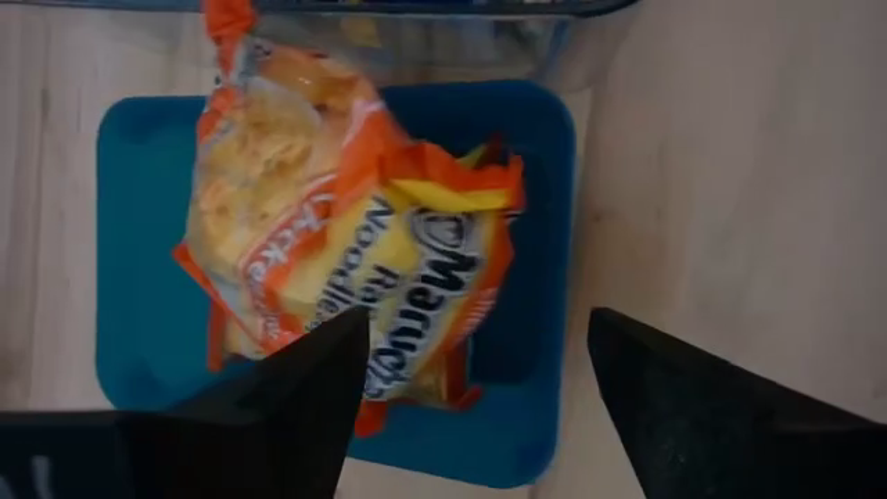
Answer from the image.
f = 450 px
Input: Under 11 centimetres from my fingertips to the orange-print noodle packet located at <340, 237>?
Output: Yes.
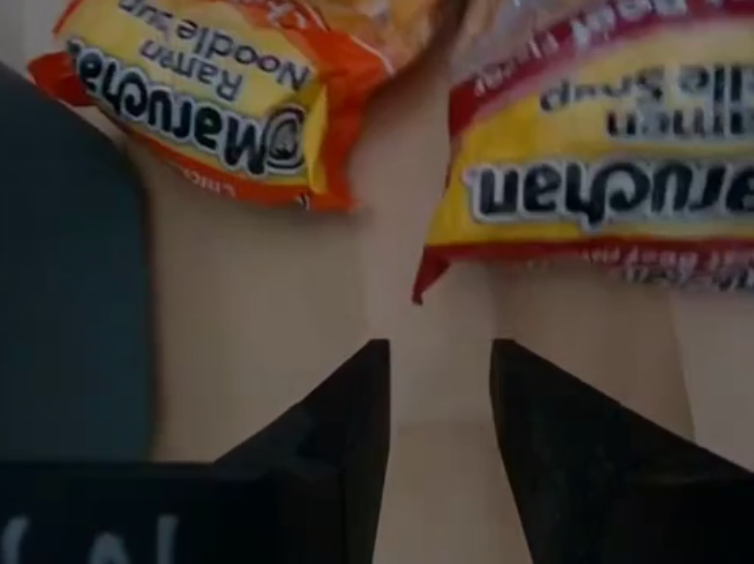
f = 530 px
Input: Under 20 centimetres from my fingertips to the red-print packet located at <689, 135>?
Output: Yes.
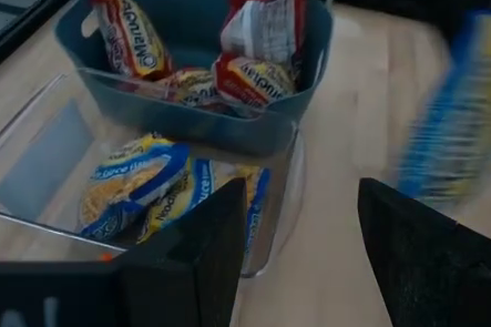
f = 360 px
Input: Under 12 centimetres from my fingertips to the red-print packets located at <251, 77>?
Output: No.
